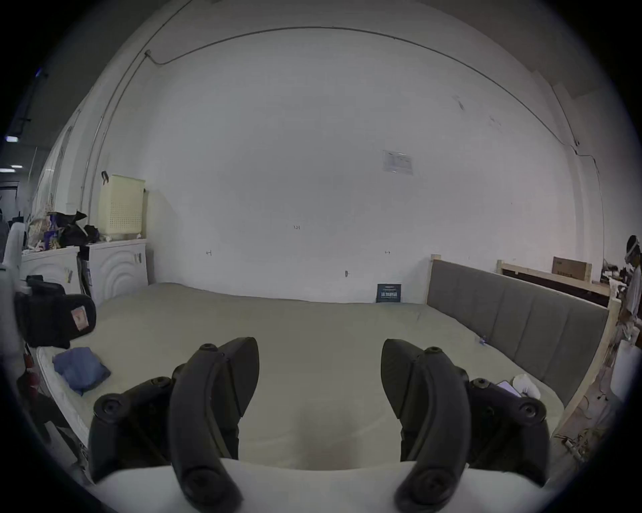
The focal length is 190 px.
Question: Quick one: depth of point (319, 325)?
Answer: The camera is 33.5 inches from point (319, 325).

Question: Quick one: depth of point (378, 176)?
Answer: The camera is 46.1 inches from point (378, 176).

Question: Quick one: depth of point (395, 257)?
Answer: The camera is 48.1 inches from point (395, 257).

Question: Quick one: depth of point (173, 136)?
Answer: The camera is 43.4 inches from point (173, 136).

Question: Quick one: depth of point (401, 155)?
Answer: The camera is 45.3 inches from point (401, 155).

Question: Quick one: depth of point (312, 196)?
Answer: The camera is 46.5 inches from point (312, 196).

